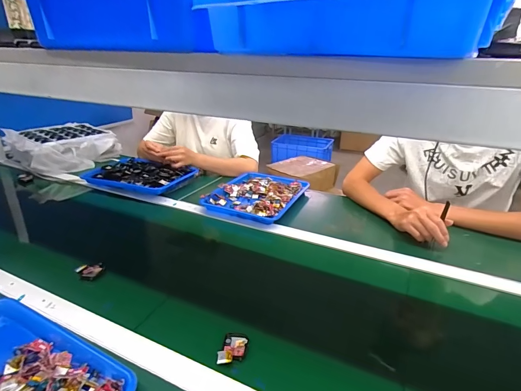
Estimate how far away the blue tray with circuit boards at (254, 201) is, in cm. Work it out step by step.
Edges: (199, 203), (309, 184)
True size ≈ 35.3 cm
Size in the image = √((309 - 199)² + (203 - 184)²) = 112 px
Focal length ≈ 320 px
Distance from the camera = focal length · true size / size in the image = 320 · 35.3 / 112 = 100.9 cm
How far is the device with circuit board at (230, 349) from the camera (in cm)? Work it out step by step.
Edges: (217, 351), (246, 351)
True size ≈ 4.4 cm
Size in the image = 246 - 217 = 29 px
Distance from the camera = focal length · true size / size in the image = 320 · 4.4 / 29 = 48.6 cm
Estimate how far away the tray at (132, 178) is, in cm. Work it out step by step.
Edges: (80, 176), (198, 170)
True size ≈ 41.4 cm
Size in the image = √((198 - 80)² + (176 - 170)²) = 118 px
Distance from the camera = focal length · true size / size in the image = 320 · 41.4 / 118 = 112.3 cm
